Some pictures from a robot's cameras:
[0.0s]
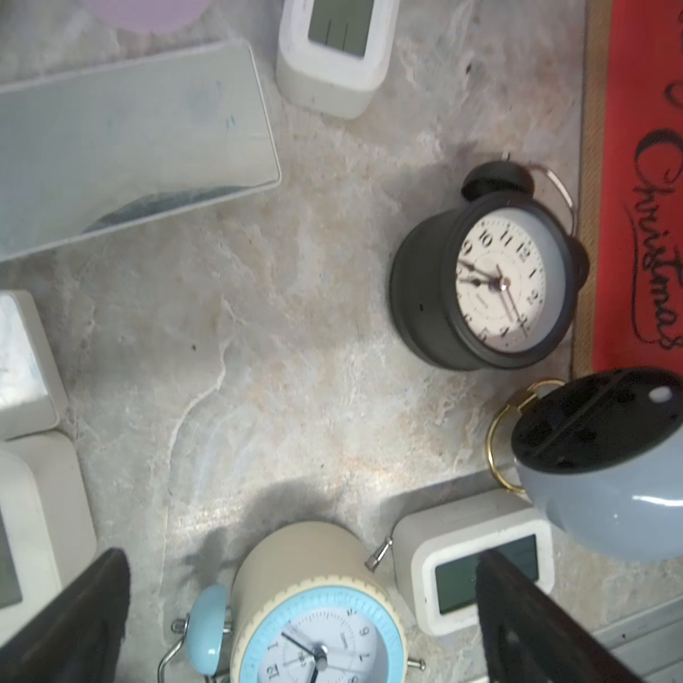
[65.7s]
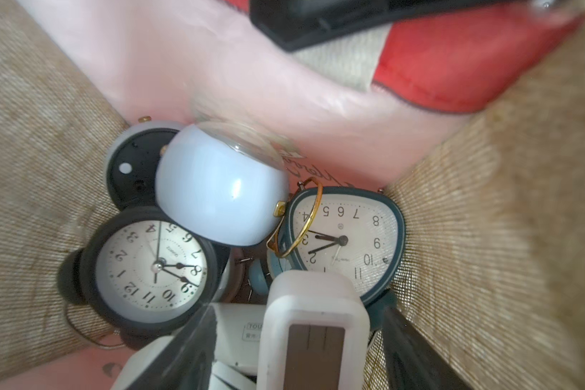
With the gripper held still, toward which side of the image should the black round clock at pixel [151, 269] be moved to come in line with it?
right
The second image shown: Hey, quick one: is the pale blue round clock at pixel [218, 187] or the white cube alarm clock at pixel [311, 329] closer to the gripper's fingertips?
the white cube alarm clock
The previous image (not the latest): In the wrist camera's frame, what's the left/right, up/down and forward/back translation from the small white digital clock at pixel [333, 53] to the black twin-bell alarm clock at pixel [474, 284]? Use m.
0.071 m to the right, 0.100 m down, 0.011 m forward
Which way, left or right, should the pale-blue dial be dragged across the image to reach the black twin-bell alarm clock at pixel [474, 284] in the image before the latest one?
right
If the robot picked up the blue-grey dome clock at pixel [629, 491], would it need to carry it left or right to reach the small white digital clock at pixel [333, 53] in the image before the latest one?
left
